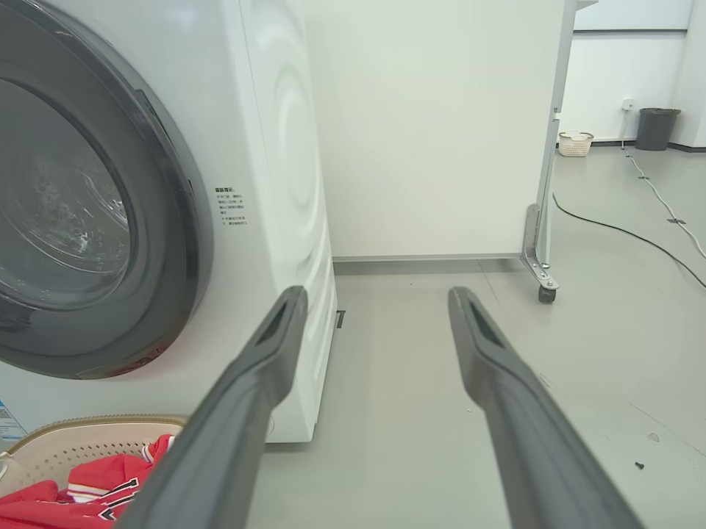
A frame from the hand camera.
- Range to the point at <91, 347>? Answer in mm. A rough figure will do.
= 468
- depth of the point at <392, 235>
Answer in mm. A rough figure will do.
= 1111
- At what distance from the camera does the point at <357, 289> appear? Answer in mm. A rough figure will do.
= 1153
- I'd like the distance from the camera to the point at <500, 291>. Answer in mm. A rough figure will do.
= 1059
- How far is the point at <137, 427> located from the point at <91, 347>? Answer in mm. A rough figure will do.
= 157
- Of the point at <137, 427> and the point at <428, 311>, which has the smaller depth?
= point at <137, 427>
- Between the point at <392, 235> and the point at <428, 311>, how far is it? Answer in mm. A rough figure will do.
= 262
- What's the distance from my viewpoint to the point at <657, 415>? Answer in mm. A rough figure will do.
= 601
